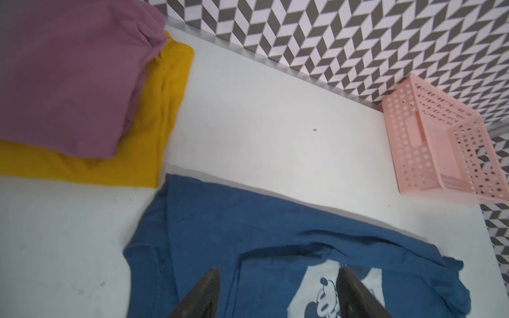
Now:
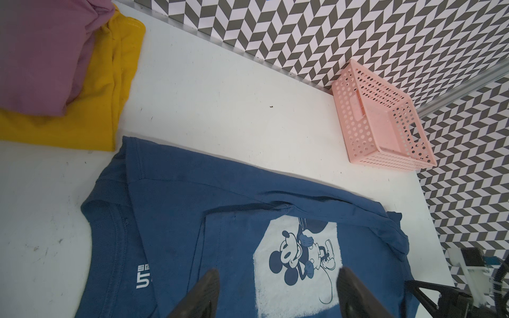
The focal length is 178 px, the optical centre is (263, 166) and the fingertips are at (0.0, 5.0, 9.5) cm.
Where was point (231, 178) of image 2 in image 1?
[269, 216]
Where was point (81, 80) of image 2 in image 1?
[132, 115]
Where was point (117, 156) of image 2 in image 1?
[160, 193]
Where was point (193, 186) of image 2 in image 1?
[230, 226]
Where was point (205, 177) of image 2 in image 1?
[243, 216]
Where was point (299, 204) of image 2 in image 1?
[341, 248]
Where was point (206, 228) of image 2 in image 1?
[241, 276]
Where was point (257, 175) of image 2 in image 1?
[297, 213]
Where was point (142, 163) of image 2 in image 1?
[183, 203]
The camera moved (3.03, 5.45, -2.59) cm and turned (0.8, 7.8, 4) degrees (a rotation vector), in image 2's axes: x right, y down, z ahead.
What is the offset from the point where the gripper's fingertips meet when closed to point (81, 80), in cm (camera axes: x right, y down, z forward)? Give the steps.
Same point in image 1: (132, 115)
Lens distortion: small
Corrected for the turn = (132, 115) rotated by (-0.8, -7.8, -4) degrees = (87, 123)
Disparity in y = 123 − 80 = 43 px
Pixels from centre = 123 − 166 = -43 px
Depth = (focal length × move down − pixels from centre × move ahead) / disparity = (178 × 5.45 − (-43) × (-2.59)) / 43 = (970.1 − 111.37) / 43 = 858.73 / 43 = 20.0 cm
Right of the camera ≈ -20.5 cm
Down from the camera ≈ -9.1 cm
Offset = (right, down, depth) − fingertips = (-20.5, -9.1, 20.0) − (0.0, 5.0, 9.5) = (-20.5, -14.1, 10.5) cm
Between the fingers? no
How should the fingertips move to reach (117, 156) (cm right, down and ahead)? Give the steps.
Same point in image 1: (160, 193)
Lens distortion: small
Corrected for the turn = (160, 193) rotated by (-0.8, -7.8, -4) degrees = (127, 207)
Disparity in y = 207 − 156 = 51 px
Pixels from centre = 207 − 166 = 41 px
Depth = (focal length × move down − pixels from centre × move ahead) / disparity = (178 × 5.45 − 41 × (-2.59)) / 51 = (970.1 − (-106.19)) / 51 = 1076.29 / 51 = 21.1 cm
Right of the camera = (x − centre x) × depth / focal length = (117 − 263) × 21.1 / 178 = -17.3 cm
Down from the camera = (y − centre y) × depth / focal length = (156 − 166) × 21.1 / 178 = -1.2 cm
Offset = (right, down, depth) − fingertips = (-17.3, -1.2, 21.1) − (0.0, 5.0, 9.5) = (-17.3, -6.2, 11.6) cm
Between the fingers? no
